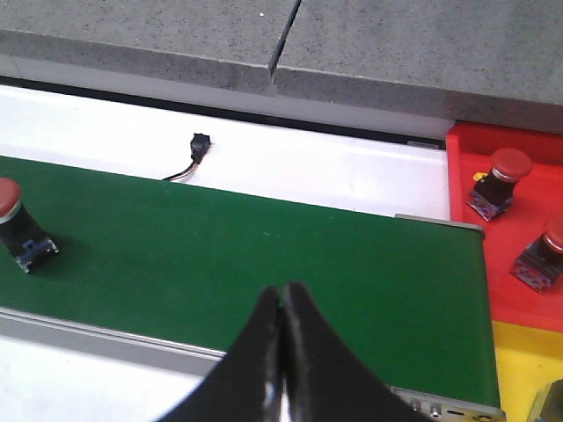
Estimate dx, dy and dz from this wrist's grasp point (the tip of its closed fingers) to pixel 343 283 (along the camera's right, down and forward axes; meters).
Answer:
(0.049, 0.035, 0.233)

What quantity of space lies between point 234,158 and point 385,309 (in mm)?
275

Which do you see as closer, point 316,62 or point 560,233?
point 560,233

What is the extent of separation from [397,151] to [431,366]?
0.294 m

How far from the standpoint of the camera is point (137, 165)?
0.525 m

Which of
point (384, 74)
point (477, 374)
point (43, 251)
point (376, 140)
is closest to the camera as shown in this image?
point (477, 374)

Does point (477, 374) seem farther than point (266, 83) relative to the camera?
No

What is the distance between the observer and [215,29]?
535mm

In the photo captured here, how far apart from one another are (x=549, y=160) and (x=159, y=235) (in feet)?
1.476

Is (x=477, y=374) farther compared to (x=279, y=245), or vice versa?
(x=279, y=245)

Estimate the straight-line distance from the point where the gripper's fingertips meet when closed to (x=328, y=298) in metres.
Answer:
0.233

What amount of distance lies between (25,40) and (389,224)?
492mm

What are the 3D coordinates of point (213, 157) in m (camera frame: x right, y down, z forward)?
(-0.081, -0.053, 0.534)

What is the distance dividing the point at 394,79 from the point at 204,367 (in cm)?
34.8

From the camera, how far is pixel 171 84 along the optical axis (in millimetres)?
560

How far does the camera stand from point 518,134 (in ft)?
1.621

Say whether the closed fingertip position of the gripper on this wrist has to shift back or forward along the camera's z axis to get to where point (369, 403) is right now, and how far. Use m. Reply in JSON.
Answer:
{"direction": "back", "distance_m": 0.054}

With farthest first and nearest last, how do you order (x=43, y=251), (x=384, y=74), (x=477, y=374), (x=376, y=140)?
1. (x=376, y=140)
2. (x=384, y=74)
3. (x=43, y=251)
4. (x=477, y=374)

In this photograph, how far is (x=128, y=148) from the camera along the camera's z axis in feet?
1.781

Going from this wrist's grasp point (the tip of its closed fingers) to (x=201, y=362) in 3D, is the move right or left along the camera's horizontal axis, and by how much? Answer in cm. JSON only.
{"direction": "left", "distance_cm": 6.3}

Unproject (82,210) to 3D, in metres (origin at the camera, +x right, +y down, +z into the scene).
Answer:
(-0.178, 0.009, 0.394)

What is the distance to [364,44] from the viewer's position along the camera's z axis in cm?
51.8

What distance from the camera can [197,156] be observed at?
0.524 metres

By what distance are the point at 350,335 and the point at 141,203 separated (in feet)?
0.715

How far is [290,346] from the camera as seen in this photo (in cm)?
8.6

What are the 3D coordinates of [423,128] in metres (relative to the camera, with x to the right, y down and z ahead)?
(0.177, -0.088, 0.531)

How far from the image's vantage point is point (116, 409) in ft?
1.174
